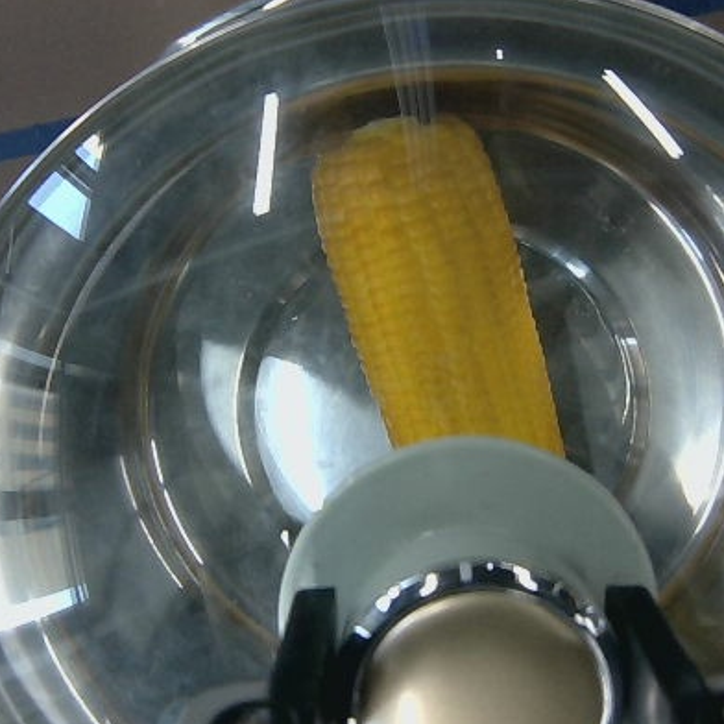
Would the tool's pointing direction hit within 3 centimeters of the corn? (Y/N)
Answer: N
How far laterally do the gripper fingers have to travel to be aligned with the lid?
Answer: 9 centimeters left
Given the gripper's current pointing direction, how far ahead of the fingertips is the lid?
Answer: 8 centimeters
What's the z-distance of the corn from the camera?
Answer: 22 centimeters
